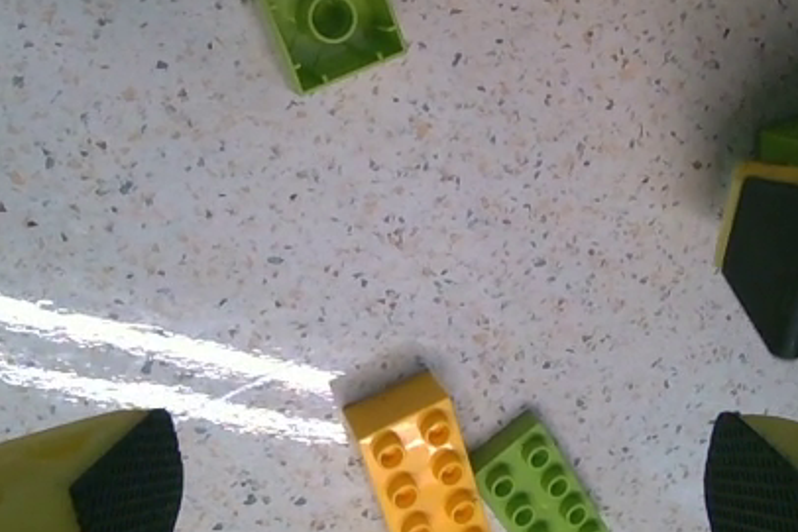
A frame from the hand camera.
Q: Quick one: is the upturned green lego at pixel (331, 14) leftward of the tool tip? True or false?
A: true
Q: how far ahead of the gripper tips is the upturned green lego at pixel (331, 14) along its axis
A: About 12.9 cm along the axis.
